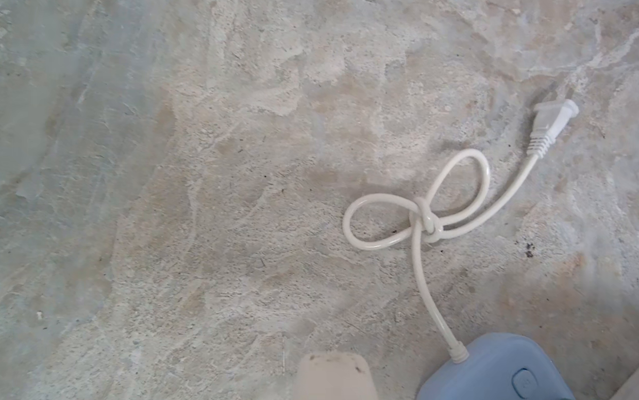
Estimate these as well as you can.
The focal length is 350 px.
Pixel (237, 371) or pixel (332, 21): which one is farther away from the camera?
Options: pixel (332, 21) | pixel (237, 371)
pixel (332, 21)

From the camera's point of view, which is nearer: pixel (182, 28) or the light blue power strip located at (484, 392)?
Options: the light blue power strip located at (484, 392) | pixel (182, 28)
the light blue power strip located at (484, 392)

How long would a straight line from pixel (400, 2) to the light blue power strip located at (484, 392) be?
Options: 138 millimetres | 199 millimetres | 288 millimetres | 96 millimetres
288 millimetres

Find the real distance, not the image one, between pixel (182, 28) and pixel (29, 25).
Options: 48 millimetres | 471 millimetres | 220 millimetres | 102 millimetres
102 millimetres

